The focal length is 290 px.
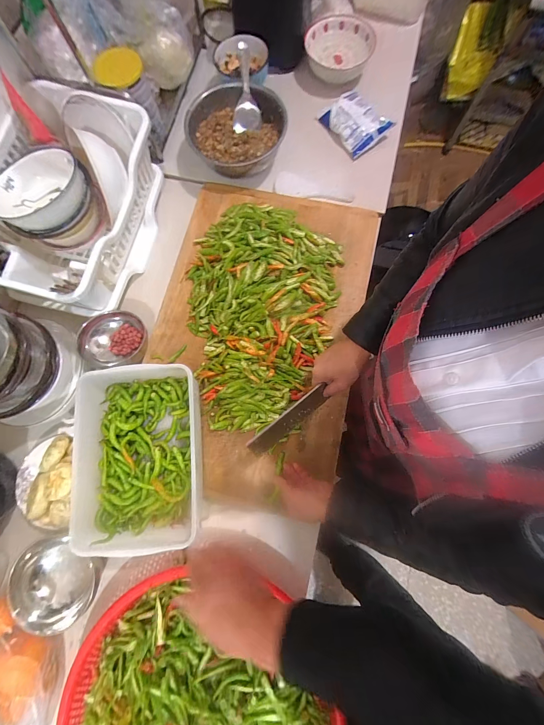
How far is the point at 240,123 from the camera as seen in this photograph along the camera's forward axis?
763mm

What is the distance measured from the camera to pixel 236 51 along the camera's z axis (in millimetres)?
749

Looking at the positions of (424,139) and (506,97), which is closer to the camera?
(506,97)

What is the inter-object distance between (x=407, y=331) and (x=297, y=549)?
51.3 centimetres

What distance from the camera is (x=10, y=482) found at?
603mm

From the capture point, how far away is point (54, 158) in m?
0.591

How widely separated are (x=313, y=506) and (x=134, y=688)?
42.2 centimetres

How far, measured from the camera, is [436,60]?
4.896ft

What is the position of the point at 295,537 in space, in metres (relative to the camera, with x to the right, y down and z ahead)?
(0.047, 0.356, 0.590)

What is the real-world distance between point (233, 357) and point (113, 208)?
1.383 feet

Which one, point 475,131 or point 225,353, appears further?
point 475,131

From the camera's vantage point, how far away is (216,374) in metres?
0.604

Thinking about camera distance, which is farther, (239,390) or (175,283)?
(175,283)

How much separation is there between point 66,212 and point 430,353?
27.05 inches

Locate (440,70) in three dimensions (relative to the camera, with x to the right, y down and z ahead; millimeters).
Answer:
(895, -1551, 1542)

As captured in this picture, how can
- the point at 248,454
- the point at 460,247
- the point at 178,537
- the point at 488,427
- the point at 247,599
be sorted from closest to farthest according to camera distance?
1. the point at 488,427
2. the point at 460,247
3. the point at 247,599
4. the point at 178,537
5. the point at 248,454

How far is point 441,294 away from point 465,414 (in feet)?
0.346

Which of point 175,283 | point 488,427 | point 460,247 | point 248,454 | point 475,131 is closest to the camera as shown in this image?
point 488,427

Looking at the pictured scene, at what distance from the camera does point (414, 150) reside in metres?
1.804

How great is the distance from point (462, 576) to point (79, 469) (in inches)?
24.51

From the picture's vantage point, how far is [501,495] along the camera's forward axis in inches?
8.25

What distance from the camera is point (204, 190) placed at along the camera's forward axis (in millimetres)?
729

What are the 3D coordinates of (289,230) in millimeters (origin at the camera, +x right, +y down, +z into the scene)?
(39, -295, 650)
